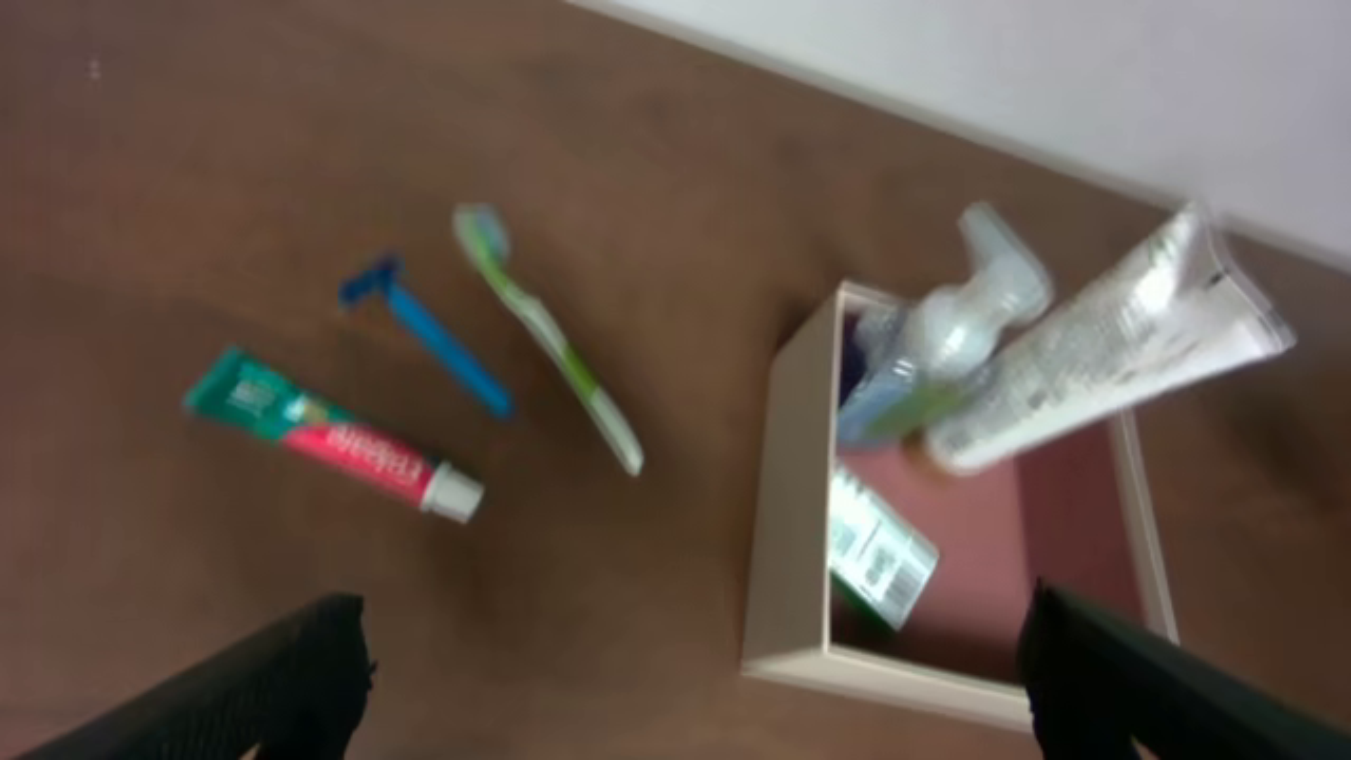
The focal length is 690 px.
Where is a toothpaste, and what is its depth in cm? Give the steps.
Position in the image: (245, 397)
Edges: (206, 376), (479, 493)
Span in pixels = √((479 - 206)² + (493 - 376)²) = 297 px
Actual span ≈ 14.4 cm
Distance = focal length · actual span / span in pixels = 690 · 14.4 / 297 = 33.5 cm
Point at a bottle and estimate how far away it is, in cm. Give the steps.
Position in the image: (925, 345)
Edges: (897, 306), (978, 387)
Span in pixels = √((978 - 897)² + (387 - 306)²) = 115 px
Actual span ≈ 5.9 cm
Distance = focal length · actual span / span in pixels = 690 · 5.9 / 115 = 35.4 cm
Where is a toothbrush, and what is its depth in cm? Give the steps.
Position in the image: (480, 233)
Edges: (462, 204), (632, 474)
Span in pixels = √((632 - 462)² + (474 - 204)²) = 319 px
Actual span ≈ 19.5 cm
Distance = focal length · actual span / span in pixels = 690 · 19.5 / 319 = 42.2 cm
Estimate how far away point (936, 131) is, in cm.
62.3
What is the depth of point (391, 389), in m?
0.364
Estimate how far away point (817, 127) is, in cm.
57.4
